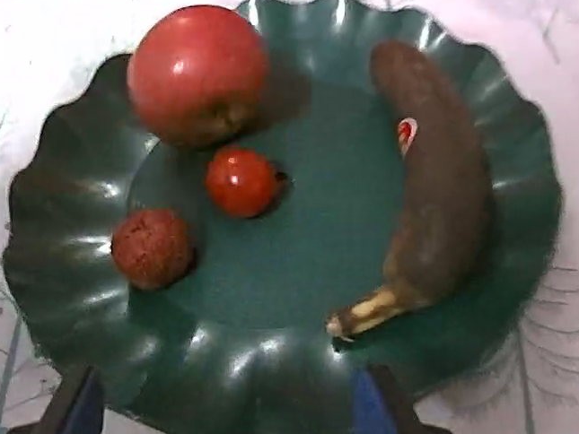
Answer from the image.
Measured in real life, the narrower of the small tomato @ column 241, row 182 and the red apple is the small tomato.
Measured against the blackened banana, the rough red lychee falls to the left in the image.
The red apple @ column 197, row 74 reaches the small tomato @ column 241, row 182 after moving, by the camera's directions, 0.7 inches right, 1.9 inches down and 0.4 inches back.
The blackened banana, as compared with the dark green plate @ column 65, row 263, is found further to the right in the image.
